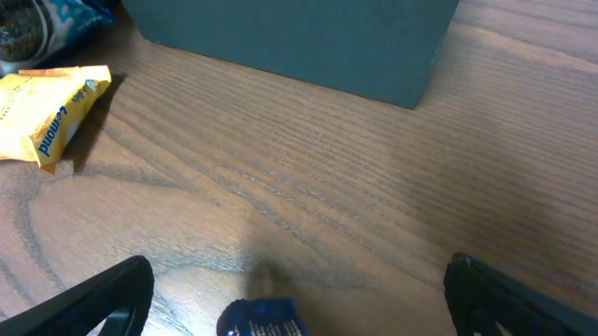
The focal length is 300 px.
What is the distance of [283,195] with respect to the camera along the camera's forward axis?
16.4 centimetres

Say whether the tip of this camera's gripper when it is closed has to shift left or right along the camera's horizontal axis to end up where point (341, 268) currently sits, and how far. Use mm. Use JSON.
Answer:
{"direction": "right", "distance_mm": 22}

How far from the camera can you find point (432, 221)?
152 mm

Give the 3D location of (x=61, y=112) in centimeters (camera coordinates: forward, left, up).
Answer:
(17.5, 13.7, 3.2)

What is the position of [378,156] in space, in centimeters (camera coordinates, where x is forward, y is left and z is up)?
(17.2, -4.7, 0.6)

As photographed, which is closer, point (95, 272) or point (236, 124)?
point (95, 272)

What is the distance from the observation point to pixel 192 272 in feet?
0.483

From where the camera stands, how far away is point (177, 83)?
8.18 inches

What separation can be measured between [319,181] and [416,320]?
0.080 m

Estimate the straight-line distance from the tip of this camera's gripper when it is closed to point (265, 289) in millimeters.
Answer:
54

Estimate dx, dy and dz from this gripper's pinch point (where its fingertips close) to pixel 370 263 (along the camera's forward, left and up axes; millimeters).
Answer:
(50, -36, -11)

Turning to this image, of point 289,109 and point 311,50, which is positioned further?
point 289,109

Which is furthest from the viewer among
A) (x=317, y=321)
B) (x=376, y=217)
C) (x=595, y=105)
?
(x=595, y=105)

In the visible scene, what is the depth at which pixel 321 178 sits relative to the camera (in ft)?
0.548

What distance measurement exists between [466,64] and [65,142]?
10.20 inches

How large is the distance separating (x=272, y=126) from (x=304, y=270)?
0.087m

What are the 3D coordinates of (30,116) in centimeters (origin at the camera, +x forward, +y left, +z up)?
(16.5, 14.7, 2.8)

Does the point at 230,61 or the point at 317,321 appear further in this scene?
the point at 230,61

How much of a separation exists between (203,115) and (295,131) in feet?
0.200

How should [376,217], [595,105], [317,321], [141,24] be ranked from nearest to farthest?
1. [317,321]
2. [376,217]
3. [595,105]
4. [141,24]

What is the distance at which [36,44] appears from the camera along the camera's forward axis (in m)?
0.201

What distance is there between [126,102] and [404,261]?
19.6cm

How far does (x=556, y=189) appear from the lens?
0.513 ft

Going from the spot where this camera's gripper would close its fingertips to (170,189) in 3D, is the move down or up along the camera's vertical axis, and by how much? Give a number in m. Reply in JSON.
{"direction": "up", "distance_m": 0.022}

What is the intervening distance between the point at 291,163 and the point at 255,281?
0.065 meters

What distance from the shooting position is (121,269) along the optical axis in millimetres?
81

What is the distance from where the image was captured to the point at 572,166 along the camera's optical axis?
0.532ft
